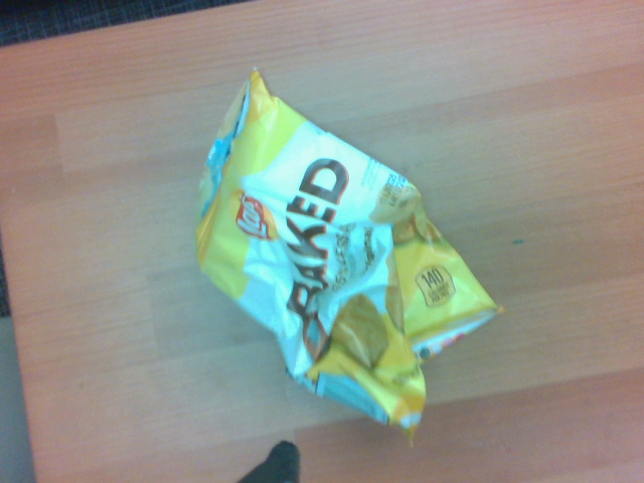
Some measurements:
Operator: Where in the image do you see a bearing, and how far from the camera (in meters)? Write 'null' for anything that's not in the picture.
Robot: null
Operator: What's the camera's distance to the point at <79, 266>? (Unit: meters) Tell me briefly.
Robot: Its depth is about 0.305 m.
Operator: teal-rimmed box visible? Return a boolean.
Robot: False
